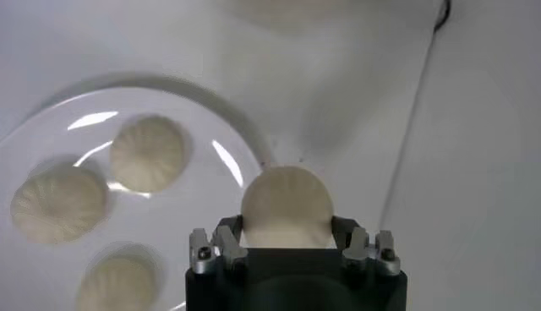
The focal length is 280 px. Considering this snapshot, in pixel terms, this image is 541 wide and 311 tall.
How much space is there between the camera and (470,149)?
32.0 cm

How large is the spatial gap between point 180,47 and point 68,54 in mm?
128

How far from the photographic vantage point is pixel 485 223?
27.4 centimetres

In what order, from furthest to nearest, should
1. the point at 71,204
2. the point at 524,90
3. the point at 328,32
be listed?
the point at 328,32 > the point at 71,204 > the point at 524,90

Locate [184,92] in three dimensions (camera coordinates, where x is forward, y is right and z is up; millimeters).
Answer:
(361, -116, 84)

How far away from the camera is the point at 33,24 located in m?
0.317

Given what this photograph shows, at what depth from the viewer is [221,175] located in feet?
1.196

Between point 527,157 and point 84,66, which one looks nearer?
point 527,157

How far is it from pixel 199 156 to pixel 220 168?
0.031 meters

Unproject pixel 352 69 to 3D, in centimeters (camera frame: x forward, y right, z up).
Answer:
(42.2, 12.0, 13.3)

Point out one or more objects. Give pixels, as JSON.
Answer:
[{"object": "baozi", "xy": [286, 207]}]

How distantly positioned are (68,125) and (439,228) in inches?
17.49

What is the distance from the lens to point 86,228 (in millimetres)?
336

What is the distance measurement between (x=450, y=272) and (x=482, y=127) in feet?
0.550

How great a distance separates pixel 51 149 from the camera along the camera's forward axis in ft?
1.034

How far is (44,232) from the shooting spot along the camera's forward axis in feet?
1.063

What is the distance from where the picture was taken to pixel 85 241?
1.108 feet

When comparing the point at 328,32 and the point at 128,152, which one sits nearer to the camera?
the point at 128,152
